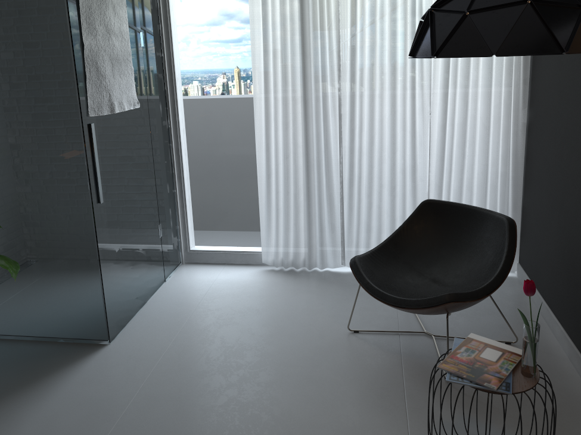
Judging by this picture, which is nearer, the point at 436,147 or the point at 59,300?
the point at 59,300

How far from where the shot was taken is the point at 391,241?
321cm

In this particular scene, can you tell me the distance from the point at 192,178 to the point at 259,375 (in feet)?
5.94

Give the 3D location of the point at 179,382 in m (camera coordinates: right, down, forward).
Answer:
(-0.56, 0.83, 2.73)

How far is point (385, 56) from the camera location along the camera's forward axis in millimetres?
3485

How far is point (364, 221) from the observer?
12.7 ft

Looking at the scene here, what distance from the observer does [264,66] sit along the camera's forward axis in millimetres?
3534

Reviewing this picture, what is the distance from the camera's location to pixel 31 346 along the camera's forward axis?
3.11m

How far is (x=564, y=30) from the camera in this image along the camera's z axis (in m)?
1.39

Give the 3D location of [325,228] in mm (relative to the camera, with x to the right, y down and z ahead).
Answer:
(260, 77, 3915)

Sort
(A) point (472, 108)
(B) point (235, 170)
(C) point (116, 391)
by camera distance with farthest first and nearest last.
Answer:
(B) point (235, 170) > (A) point (472, 108) > (C) point (116, 391)

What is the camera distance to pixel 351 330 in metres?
3.13

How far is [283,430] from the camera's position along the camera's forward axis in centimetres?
237

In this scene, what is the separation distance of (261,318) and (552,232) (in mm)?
1787

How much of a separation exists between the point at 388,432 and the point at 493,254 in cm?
112

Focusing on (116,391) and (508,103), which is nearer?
(116,391)

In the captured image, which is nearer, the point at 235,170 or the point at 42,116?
the point at 42,116

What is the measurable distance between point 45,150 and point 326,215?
194cm

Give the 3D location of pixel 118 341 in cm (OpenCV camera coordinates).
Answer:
(-100, 72, 313)

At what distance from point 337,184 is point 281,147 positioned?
485 millimetres

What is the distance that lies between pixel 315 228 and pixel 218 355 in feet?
4.33

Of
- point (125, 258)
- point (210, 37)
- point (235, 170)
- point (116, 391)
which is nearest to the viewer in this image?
point (116, 391)

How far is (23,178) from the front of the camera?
287 centimetres
